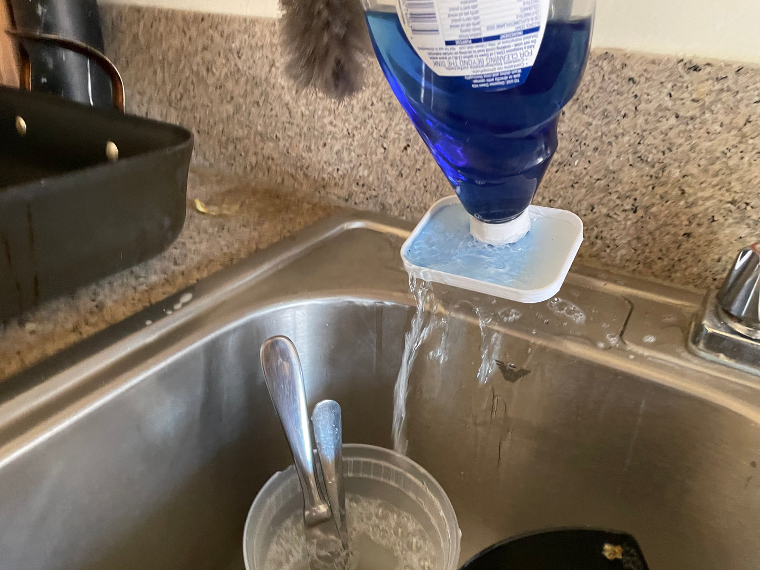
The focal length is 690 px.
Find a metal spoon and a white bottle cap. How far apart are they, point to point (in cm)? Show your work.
Metal spoon: at (331, 459), depth ≈ 36.0 cm
White bottle cap: at (500, 230), depth ≈ 33.3 cm
Gap in the image plane ≈ 14.4 cm
Depth gap = 36.0 - 33.3 = 2.7 cm
Straight-line distance = √(gap in the image plane² + depth gap²) = √(14.4² + 2.7²) = 14.7 cm
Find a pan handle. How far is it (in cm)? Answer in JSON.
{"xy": [73, 47], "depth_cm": 48.8}
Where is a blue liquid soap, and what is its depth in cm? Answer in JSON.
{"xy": [486, 119], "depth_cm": 29.3}
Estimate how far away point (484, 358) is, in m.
0.368
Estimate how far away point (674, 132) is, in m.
0.347
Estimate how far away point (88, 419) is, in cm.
31.1
